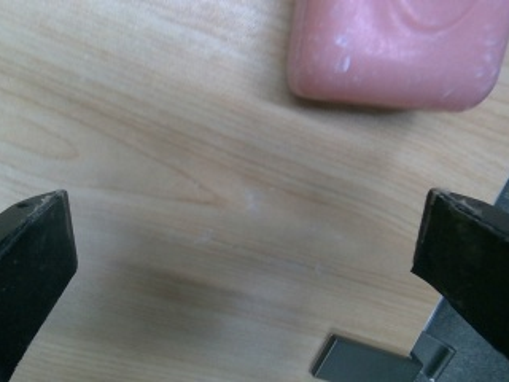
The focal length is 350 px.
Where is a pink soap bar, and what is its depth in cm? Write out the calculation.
Position in the image: (390, 53)
Edges: (290, 54), (503, 54)
Apparent size = 503 - 290 = 213 px
True size ≈ 5.2 cm
Depth = focal length * true size / apparent size = 350 * 5.2 / 213 = 8.5 cm
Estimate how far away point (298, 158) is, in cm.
11.9
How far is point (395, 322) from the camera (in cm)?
14.2
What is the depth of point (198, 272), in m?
0.127
